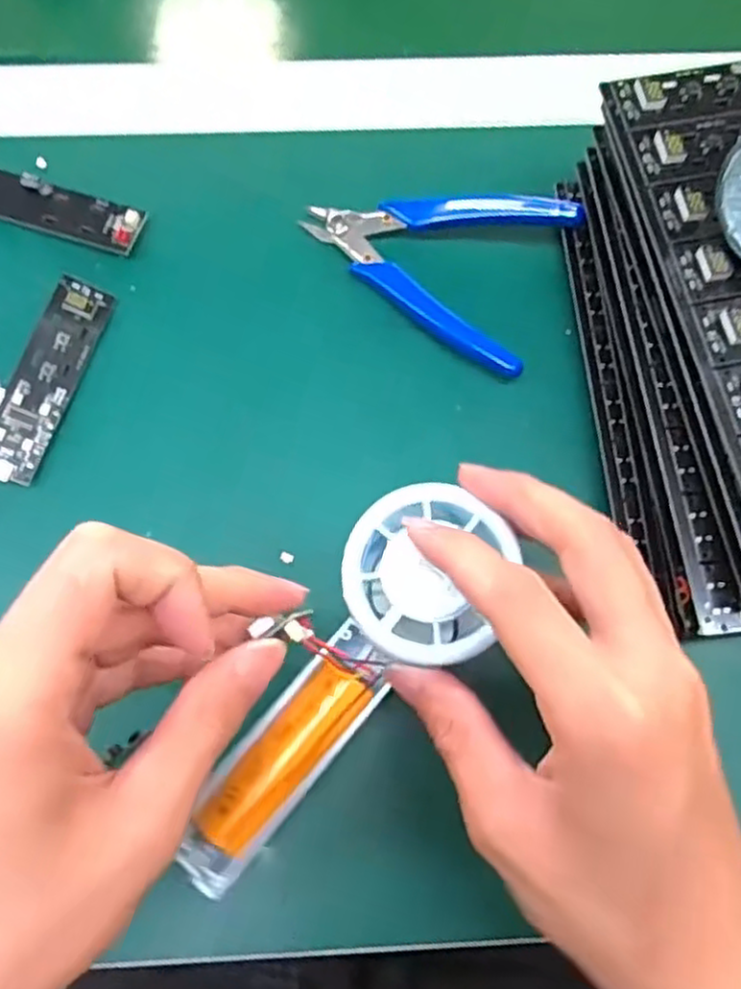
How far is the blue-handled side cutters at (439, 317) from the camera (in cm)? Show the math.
Endpoints: (299, 222), (583, 222)
Real size ≈ 12.7 cm
Apparent size = 583 - 299 = 284 px
Focal length ≈ 730 px
Distance = focal length × real size / apparent size = 730 × 12.7 / 284 = 32.6 cm
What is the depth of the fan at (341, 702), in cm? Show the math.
Endpoints: (451, 483), (210, 898)
Real size ≈ 15.5 cm
Apparent size = √((451 - 210)² + (898 - 483)²) = 480 px
Distance = focal length × real size / apparent size = 730 × 15.5 / 480 = 23.6 cm
